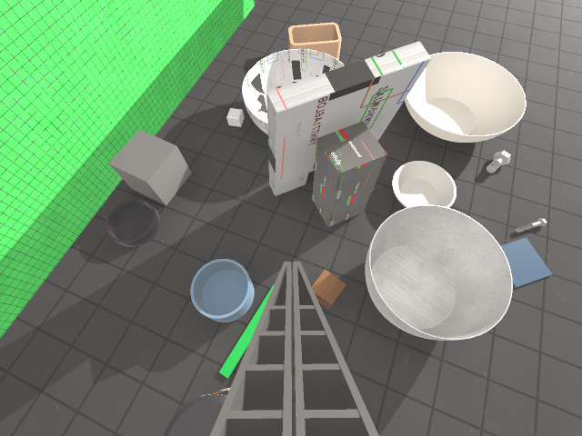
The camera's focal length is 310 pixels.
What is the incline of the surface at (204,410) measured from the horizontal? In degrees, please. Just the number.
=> 0
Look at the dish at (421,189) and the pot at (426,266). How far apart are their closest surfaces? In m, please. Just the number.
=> 0.028
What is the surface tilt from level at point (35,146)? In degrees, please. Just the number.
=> 90
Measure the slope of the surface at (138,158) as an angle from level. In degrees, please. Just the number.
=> 0
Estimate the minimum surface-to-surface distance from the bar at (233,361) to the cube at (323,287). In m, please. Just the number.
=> 0.033
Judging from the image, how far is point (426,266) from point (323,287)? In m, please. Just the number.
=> 0.136
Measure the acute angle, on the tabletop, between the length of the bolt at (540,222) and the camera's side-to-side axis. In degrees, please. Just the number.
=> 18
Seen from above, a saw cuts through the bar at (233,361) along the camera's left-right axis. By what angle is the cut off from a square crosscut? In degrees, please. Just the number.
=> 33
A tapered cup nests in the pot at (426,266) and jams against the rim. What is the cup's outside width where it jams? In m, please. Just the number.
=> 0.132
